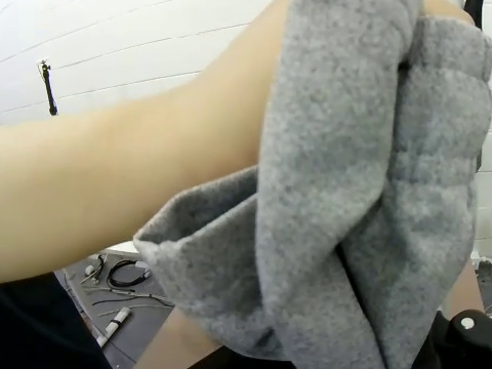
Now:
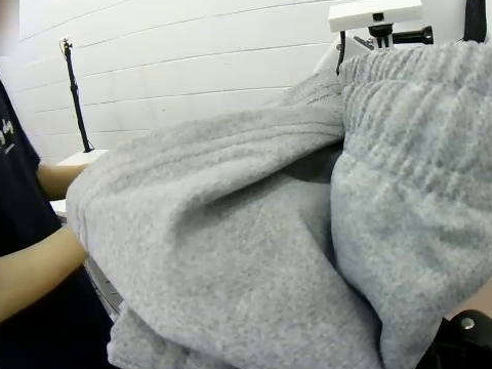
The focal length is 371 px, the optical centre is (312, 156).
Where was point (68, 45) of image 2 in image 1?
[46, 67]
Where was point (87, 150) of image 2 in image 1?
hidden
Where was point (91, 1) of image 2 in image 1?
[71, 20]
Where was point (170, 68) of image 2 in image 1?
[150, 87]
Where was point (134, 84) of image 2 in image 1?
[115, 104]
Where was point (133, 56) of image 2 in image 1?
[113, 76]
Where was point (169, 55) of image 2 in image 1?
[149, 74]
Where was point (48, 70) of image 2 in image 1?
[30, 90]
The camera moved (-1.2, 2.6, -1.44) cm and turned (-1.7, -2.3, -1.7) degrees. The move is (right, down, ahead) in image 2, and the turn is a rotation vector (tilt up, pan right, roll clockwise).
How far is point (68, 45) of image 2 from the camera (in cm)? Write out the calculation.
Same point in image 1: (46, 67)
Lens distortion: too large to triangulate
Estimated depth ≈ 147.7 cm
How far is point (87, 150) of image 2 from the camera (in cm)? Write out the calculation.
Same point in image 1: hidden, so can't triangulate
Estimated depth ≈ 170.1 cm
